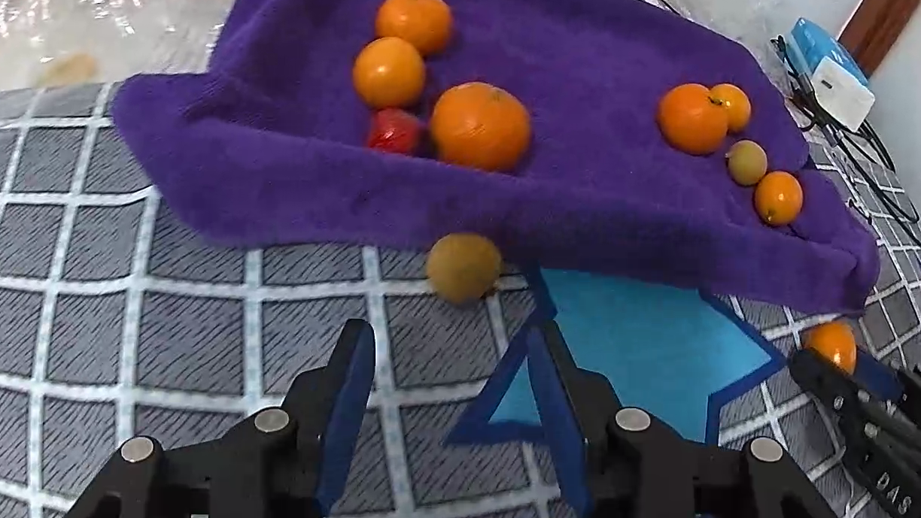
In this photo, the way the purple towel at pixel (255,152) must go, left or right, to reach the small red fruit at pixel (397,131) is right.
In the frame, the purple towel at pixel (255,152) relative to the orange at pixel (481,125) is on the left.
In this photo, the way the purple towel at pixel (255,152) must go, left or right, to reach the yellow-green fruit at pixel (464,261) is right.
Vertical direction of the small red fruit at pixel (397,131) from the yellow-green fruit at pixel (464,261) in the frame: up
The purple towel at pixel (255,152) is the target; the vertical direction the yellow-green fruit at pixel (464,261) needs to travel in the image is up.
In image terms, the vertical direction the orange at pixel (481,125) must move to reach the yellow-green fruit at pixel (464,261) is down.
